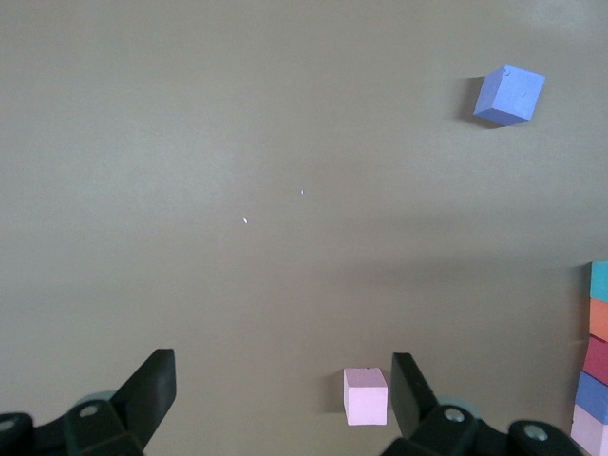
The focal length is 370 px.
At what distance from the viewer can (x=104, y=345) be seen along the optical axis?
0.603 meters

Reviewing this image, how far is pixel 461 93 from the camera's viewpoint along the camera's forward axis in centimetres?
56.9

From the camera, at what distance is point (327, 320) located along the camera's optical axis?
0.607m

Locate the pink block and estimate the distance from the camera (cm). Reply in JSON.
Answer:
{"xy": [367, 395], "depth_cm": 56.4}

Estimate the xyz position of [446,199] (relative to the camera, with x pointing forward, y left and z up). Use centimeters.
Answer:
(58.8, -22.2, 5.1)

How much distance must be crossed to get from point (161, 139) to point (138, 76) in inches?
3.88

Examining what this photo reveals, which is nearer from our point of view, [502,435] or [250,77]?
[502,435]

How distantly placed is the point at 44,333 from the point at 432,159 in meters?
0.690

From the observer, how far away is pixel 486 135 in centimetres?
57.7

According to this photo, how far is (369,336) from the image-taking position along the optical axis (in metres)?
0.611

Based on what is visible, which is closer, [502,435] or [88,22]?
[502,435]

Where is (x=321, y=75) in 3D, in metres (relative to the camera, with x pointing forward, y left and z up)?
(0.561, -0.022, 0.240)

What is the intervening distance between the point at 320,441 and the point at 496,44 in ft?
2.318

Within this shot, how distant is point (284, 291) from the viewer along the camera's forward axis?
1.966 ft

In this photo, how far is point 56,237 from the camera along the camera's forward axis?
1.905 feet

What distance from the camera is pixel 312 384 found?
61.9 centimetres

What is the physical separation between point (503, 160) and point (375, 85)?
0.236 m
